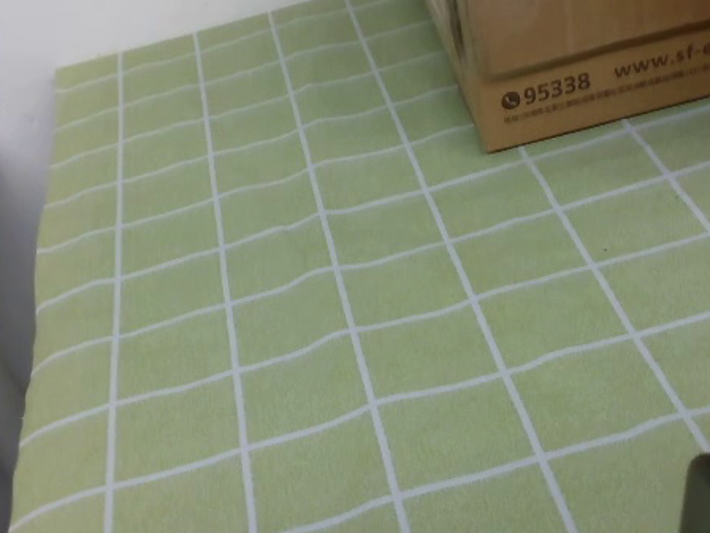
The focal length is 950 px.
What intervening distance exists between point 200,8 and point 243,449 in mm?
369

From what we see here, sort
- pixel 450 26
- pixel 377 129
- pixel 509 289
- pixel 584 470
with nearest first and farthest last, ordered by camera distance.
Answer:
1. pixel 584 470
2. pixel 509 289
3. pixel 450 26
4. pixel 377 129

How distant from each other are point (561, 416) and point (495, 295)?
0.068 metres

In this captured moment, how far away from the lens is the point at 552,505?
29.7 cm

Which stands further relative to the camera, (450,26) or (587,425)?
(450,26)

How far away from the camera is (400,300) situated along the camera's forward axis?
38.7cm

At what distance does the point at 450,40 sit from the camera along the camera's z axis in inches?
17.01

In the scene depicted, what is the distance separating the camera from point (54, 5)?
610mm

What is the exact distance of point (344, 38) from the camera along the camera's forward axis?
0.579 meters

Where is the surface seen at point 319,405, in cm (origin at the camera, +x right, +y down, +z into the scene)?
(-1.3, 5.2, 35.2)

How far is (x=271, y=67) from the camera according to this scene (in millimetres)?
572

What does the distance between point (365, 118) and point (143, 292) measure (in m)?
0.153

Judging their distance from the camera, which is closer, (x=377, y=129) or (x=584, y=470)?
(x=584, y=470)

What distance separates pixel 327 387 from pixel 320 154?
164 millimetres

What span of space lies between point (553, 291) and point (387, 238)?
3.30 inches

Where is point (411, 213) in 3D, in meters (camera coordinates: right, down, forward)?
(0.026, -0.024, 0.430)

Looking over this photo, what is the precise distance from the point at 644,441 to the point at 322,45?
0.352 meters

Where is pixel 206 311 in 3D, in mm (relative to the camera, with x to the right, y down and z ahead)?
(-64, 19, 411)

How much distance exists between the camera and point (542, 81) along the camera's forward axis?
16.68 inches

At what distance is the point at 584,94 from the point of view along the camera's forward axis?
43.1 cm

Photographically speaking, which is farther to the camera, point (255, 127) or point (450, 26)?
point (255, 127)

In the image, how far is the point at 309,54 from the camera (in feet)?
1.879

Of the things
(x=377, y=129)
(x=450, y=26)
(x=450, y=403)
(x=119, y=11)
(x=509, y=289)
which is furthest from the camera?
(x=119, y=11)
